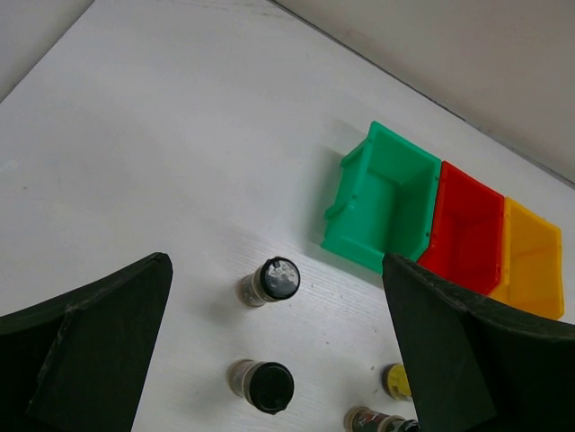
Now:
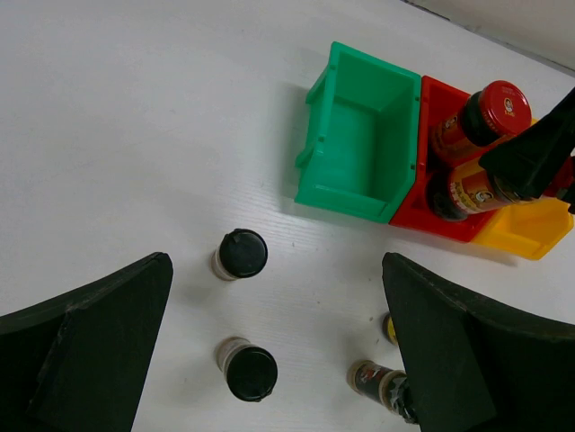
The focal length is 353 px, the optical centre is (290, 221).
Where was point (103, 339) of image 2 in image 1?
on the gripper
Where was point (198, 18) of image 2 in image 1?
[262, 83]
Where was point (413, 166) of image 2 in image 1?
[428, 234]
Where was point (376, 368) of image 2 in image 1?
[375, 413]
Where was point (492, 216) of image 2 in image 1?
[492, 290]
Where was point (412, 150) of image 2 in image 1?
[428, 220]
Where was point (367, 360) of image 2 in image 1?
[365, 407]
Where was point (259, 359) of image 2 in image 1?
[279, 374]
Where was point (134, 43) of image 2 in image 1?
[208, 94]
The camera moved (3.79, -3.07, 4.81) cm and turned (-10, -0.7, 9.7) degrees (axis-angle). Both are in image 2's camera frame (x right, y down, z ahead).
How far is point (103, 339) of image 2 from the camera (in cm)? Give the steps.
Same point in image 1: it moves with the camera, so can't triangulate
Depth by eye: about 9.6 cm
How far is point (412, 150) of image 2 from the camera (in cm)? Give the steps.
Same point in image 1: (428, 220)
Lens distortion: small
Without the rotation = (428, 220) rotated by (10, 0.7, -9.7) degrees = (429, 133)
Disparity in x = 429 - 412 = 17 px
Pixels from centre = 429 - 290 = 139 px
Depth = (focal length * move right - pixels from centre * move ahead) / disparity = (353 * 3.79 - 139 * 4.81) / 17 = (1337.87 - 668.59) / 17 = 669.28 / 17 = 39.4 cm
